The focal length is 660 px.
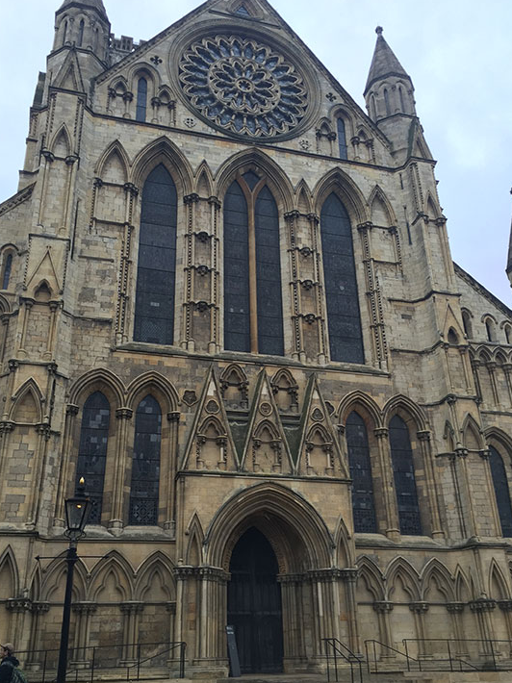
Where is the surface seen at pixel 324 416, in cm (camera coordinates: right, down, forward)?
(198, 215, 1918)

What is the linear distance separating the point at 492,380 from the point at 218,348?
961 centimetres

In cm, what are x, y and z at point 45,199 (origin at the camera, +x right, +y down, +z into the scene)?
(-632, -427, 1976)

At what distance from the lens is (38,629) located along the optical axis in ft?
51.1

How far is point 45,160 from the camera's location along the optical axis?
20.3m

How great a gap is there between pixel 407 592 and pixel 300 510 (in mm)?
4241

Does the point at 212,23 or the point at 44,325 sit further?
the point at 212,23

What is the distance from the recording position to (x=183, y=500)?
16923 mm

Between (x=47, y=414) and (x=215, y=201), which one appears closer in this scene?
(x=47, y=414)

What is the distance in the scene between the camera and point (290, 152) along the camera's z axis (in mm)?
24308

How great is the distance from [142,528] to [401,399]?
909 centimetres

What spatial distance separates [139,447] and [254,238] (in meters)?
8.43

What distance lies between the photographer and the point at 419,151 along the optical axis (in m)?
25.3

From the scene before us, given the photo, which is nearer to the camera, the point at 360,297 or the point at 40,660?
the point at 40,660

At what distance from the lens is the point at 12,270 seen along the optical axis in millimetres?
19655

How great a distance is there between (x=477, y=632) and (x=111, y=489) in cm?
1075

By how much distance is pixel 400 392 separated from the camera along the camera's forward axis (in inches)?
845

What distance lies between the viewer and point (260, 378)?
19661 millimetres

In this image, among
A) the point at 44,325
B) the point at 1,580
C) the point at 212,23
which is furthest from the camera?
the point at 212,23

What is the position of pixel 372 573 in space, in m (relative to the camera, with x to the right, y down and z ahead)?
(3.27, 6.50, 18.67)

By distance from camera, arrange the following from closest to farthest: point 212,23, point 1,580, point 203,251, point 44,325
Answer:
point 1,580, point 44,325, point 203,251, point 212,23

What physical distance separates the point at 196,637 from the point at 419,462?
29.3 ft

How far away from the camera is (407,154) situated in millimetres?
25345
